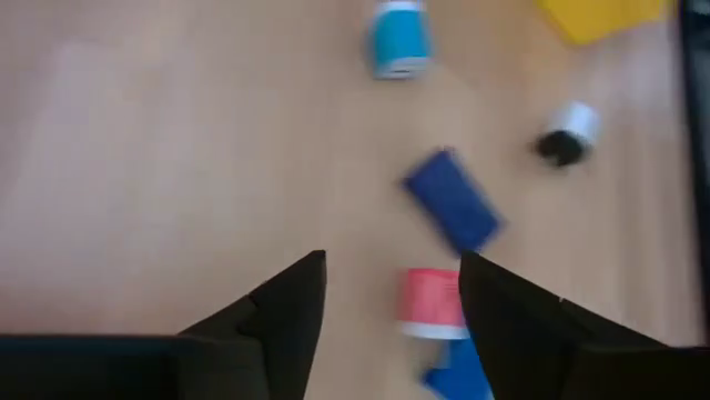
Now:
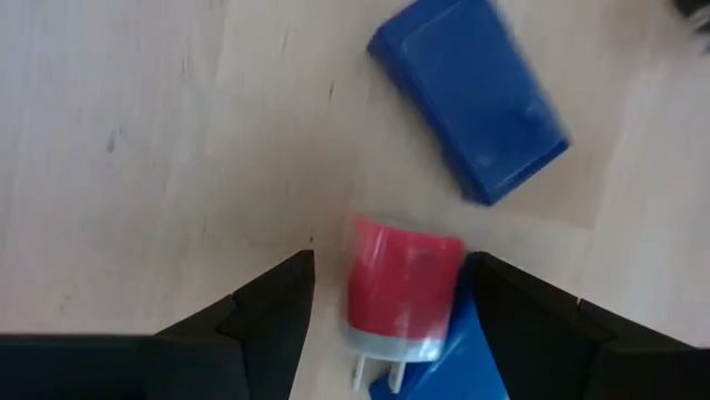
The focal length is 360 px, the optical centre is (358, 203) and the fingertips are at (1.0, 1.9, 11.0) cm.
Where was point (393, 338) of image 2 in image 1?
[431, 324]
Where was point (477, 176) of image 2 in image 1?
[462, 243]
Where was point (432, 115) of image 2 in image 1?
[435, 213]
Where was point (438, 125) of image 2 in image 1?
[439, 217]
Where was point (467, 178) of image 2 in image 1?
[457, 245]
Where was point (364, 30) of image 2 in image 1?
[390, 176]
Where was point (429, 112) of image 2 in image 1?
[434, 212]
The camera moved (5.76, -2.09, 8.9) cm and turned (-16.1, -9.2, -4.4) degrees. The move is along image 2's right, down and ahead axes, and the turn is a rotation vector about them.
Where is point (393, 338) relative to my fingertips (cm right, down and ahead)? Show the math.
Match in image 1: (431, 324)
Lens distortion: small
With the camera's turn undone = (431, 324) rotated by (16.1, 9.2, 4.4) degrees = (482, 229)
Parallax in y = 229 − 338 = -109 px
Pixels from centre = 229 − 203 = 26 px
Depth = (focal length × move down − pixels from centre × move ahead) ÷ parallax = (360 × (-2.09) − 26 × 8.9) ÷ (-109) = (-752.4 − 231.4) ÷ (-109) = -983.8 ÷ (-109) = 9.0 cm
Right of the camera = (x − centre x) × depth ÷ focal length = (393 − 358) × 9.0 ÷ 360 = 0.9 cm
Down from the camera = (y − centre y) × depth ÷ focal length = (338 − 203) × 9.0 ÷ 360 = 3.4 cm
Offset = (right, down, depth) − fingertips = (0.9, 3.4, 9.0) − (1.0, 1.9, 11.0) = (-0.1, 1.5, -2.0) cm
If I closed now, would that point be between the fingertips? yes
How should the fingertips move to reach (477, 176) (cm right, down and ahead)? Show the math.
Match in image 1: (462, 243)
Lens distortion: small
With the camera's turn undone = (462, 243) rotated by (16.1, 9.2, 4.4) degrees = (530, 151)
Parallax in x = 530 − 477 = 53 px
Pixels from centre = 530 − 358 = 172 px
Depth = (focal length × move right − pixels from centre × move ahead) ÷ parallax = (360 × 5.76 − 172 × 8.9) ÷ 53 = (2073.6 − 1530.8) ÷ 53 = 542.8 ÷ 53 = 10.2 cm
Right of the camera = (x − centre x) × depth ÷ focal length = (477 − 358) × 10.2 ÷ 360 = 3.4 cm
Down from the camera = (y − centre y) × depth ÷ focal length = (176 − 203) × 10.2 ÷ 360 = -0.8 cm
Offset = (right, down, depth) − fingertips = (3.4, -0.8, 10.2) − (1.0, 1.9, 11.0) = (2.4, -2.7, -0.8) cm
If I closed now, would that point be between the fingertips? no
